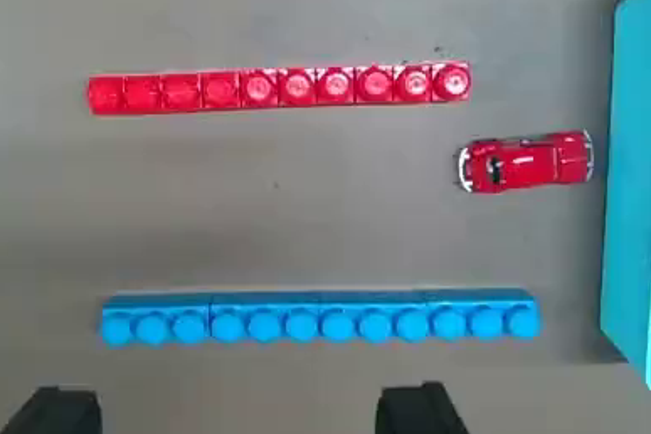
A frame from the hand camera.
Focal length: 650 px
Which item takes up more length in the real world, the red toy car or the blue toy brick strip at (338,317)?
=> The blue toy brick strip
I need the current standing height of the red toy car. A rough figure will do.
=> 0.04 m
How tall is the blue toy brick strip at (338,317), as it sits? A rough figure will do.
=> 0.05 m
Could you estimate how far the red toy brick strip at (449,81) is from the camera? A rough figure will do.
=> 0.51 m
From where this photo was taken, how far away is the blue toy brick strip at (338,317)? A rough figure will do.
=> 0.55 m
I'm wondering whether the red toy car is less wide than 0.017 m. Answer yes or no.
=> No
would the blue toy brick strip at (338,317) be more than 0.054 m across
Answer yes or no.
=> No
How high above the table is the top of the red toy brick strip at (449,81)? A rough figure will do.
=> 0.05 m
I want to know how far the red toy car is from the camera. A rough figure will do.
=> 0.54 m
